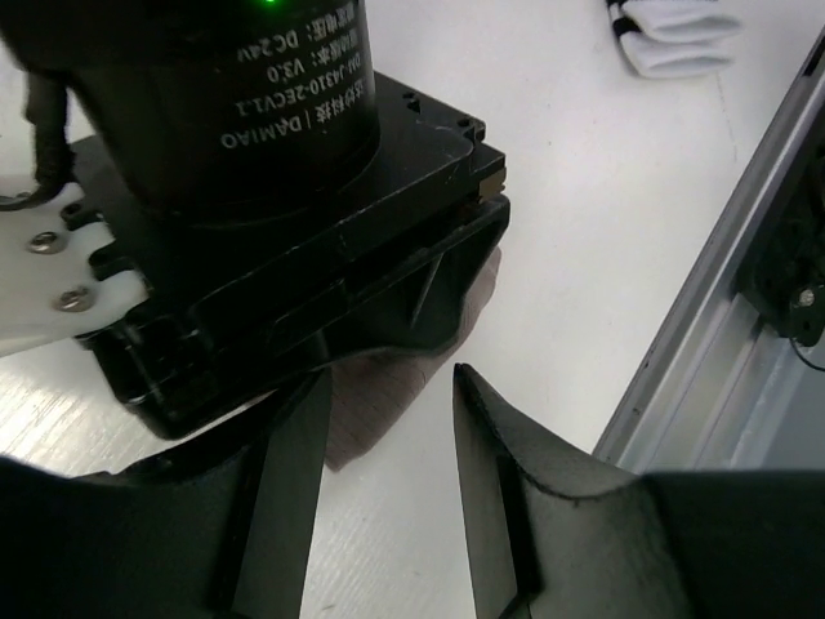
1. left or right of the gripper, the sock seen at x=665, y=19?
right
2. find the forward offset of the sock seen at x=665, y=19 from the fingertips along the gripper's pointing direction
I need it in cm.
19.8
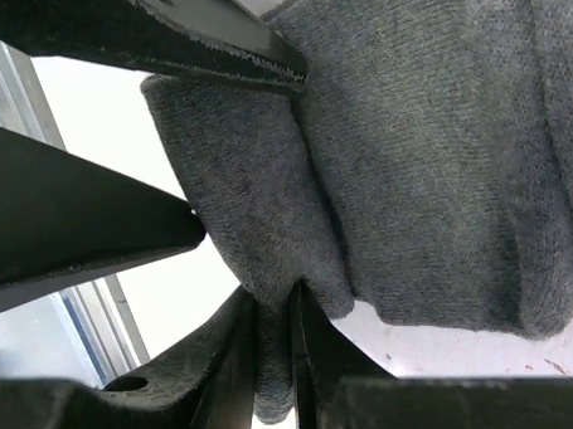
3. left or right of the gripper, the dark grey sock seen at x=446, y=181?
right
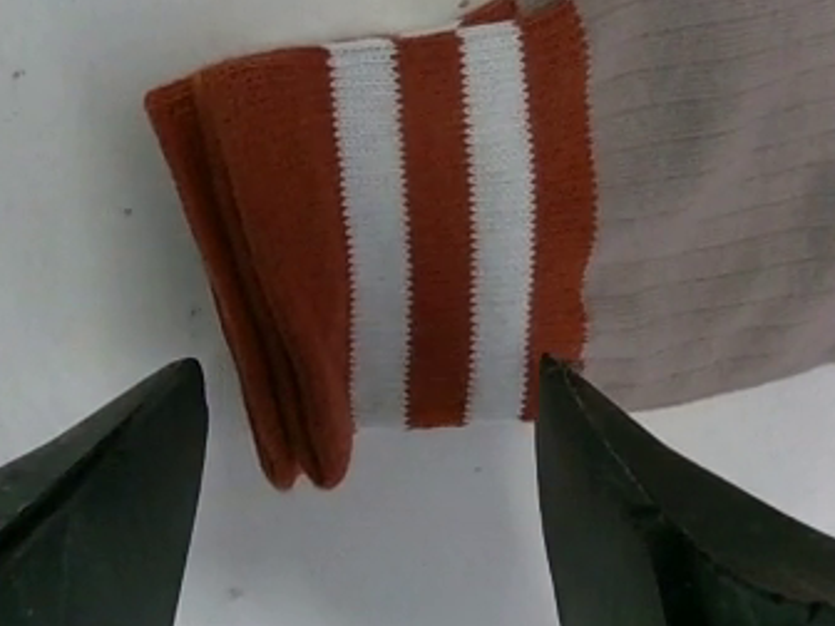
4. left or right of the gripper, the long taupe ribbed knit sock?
right
